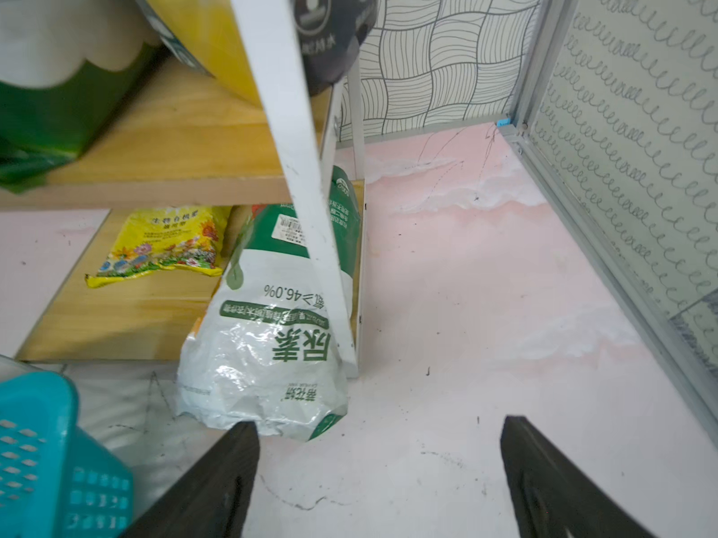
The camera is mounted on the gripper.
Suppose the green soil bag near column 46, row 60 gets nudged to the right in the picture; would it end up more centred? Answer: yes
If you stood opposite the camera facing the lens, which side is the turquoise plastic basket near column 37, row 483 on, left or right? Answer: right
